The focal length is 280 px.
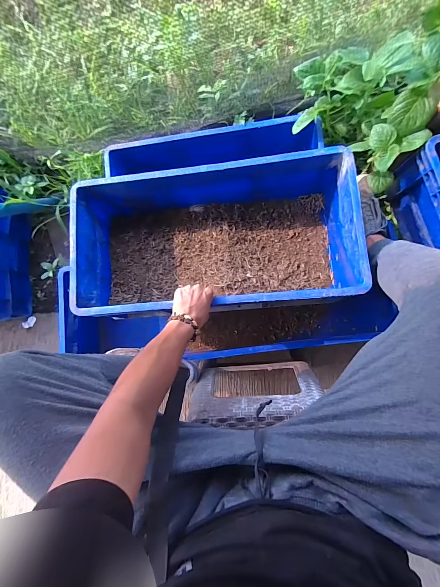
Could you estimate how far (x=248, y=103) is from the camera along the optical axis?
33.86 inches

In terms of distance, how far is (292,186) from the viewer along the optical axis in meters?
0.794

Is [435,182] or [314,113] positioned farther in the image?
[314,113]

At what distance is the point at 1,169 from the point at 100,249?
610 millimetres

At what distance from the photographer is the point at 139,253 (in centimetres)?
81.3

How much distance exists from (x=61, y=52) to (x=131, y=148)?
0.527m

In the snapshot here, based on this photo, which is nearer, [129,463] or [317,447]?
[129,463]

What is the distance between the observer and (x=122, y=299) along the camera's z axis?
782mm

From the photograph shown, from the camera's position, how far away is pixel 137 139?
0.864 metres

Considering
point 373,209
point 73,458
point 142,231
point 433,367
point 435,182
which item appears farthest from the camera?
point 142,231

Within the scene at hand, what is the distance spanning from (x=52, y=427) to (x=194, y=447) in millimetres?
182

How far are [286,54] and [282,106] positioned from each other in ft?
0.669

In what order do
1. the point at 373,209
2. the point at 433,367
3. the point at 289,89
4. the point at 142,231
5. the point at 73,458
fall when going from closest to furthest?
1. the point at 73,458
2. the point at 433,367
3. the point at 373,209
4. the point at 142,231
5. the point at 289,89

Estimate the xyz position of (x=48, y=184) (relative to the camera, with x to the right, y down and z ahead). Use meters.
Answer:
(-0.623, -0.395, 1.005)

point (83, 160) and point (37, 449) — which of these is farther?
point (83, 160)

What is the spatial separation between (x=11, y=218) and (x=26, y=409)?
92.8 centimetres

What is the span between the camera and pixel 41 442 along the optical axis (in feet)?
1.116

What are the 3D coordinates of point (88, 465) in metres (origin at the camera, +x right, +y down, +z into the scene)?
(-0.122, 0.160, 0.256)

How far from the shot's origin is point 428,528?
1.017ft

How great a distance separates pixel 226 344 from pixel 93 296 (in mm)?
458

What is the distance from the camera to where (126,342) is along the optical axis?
1038mm

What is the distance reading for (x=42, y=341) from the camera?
1067 millimetres

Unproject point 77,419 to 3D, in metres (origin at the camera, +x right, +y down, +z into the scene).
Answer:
(-0.188, 0.166, 0.365)
